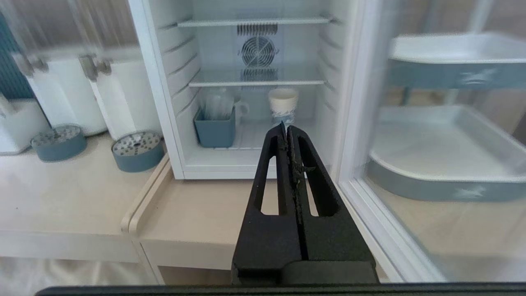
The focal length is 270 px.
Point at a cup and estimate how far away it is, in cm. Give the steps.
Pixel: (282, 95)
Opposite edges: (270, 105), (295, 106)
Apparent size = sqrt((295 - 270)**2 + (106 - 105)**2) = 25 px
True size ~ 6.1 cm
Depth = focal length * true size / apparent size = 270 * 6.1 / 25 = 65.9 cm
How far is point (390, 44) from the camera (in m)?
0.379
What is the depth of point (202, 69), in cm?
67.6
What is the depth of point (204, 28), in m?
0.635
